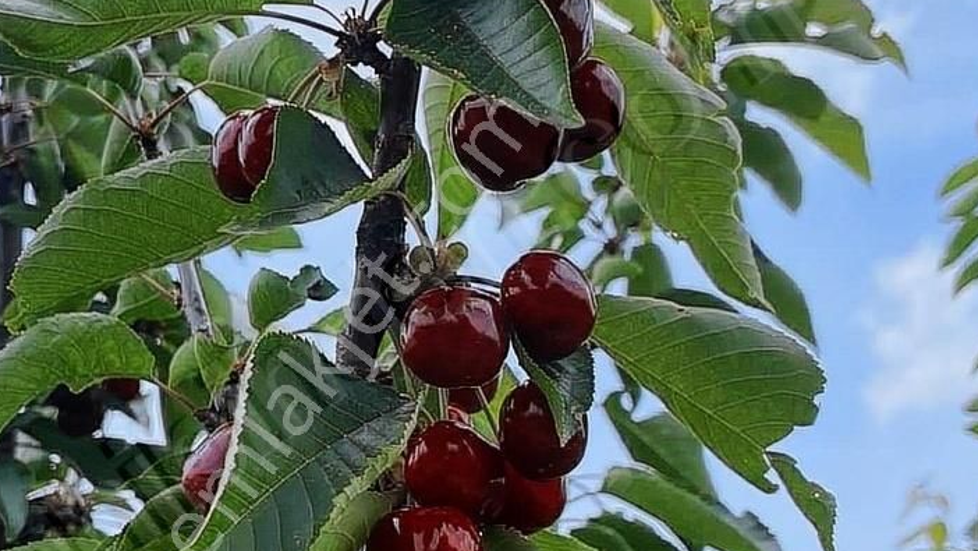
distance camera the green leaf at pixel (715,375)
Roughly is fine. 40 cm
